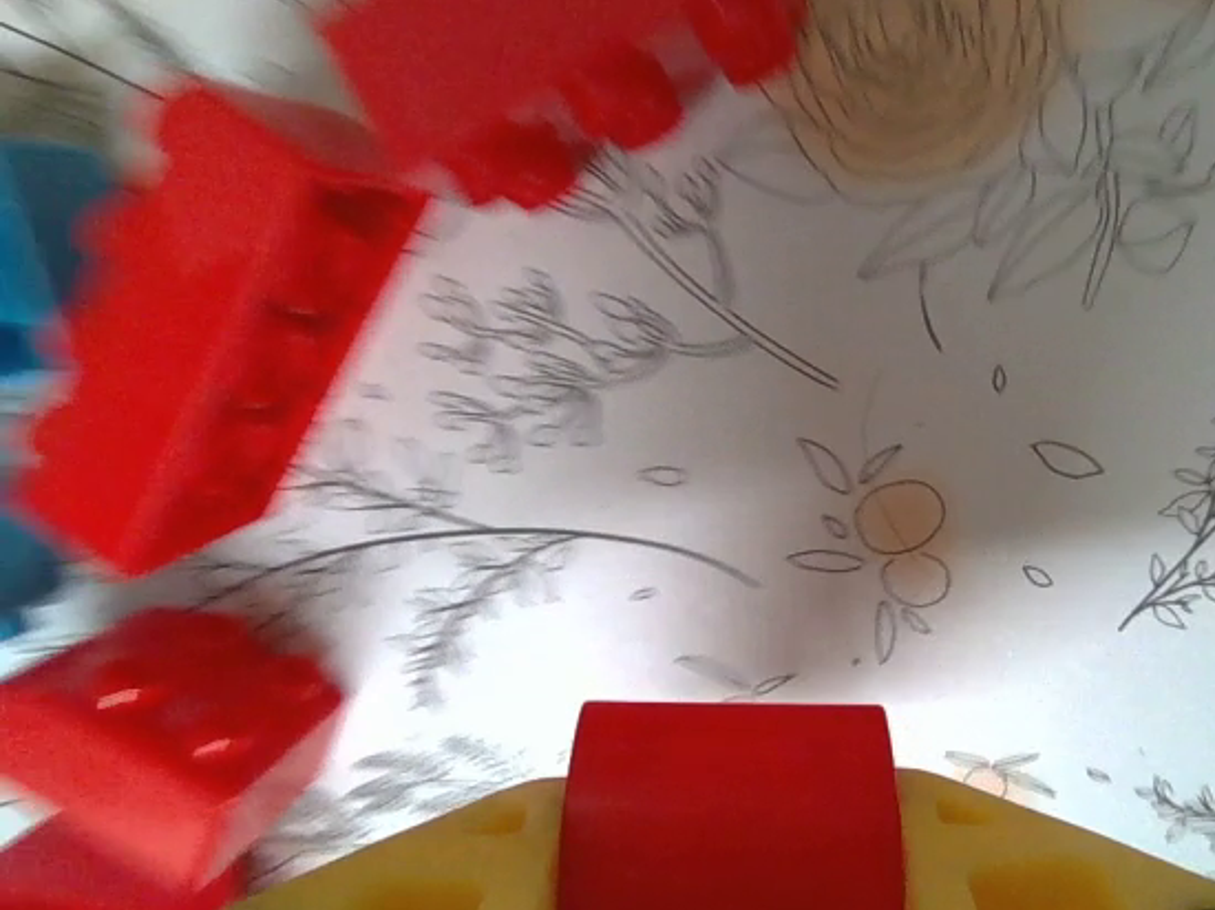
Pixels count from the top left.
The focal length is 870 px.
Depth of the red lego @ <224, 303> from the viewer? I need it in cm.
10.1
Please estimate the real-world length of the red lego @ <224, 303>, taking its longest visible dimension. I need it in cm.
6.6
